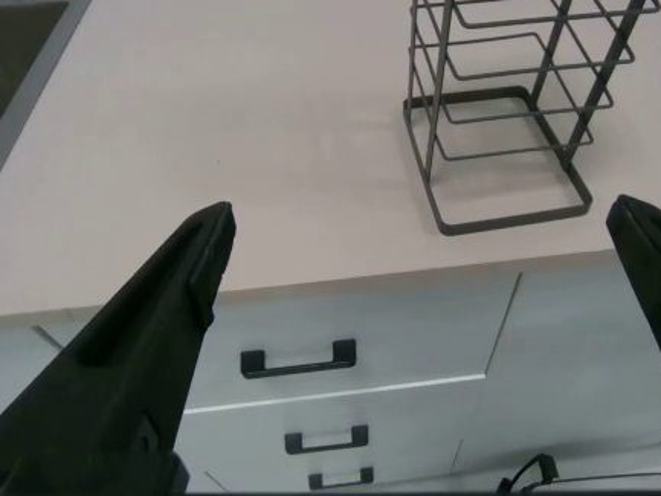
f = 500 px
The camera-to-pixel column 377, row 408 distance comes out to 22.8 in.
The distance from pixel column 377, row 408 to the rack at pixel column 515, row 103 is 14.3 in.
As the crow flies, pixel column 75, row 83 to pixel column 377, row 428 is 20.2 in.
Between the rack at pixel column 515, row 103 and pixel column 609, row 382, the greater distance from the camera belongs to pixel column 609, row 382.
